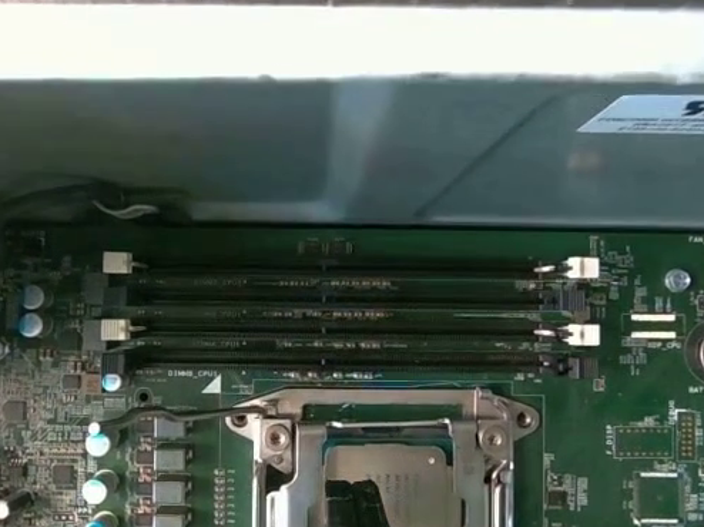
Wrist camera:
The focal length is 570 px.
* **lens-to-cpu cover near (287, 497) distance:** 17.4 centimetres
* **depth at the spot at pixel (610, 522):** 18.8 centimetres
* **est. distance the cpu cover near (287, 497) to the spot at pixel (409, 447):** 4.2 centimetres
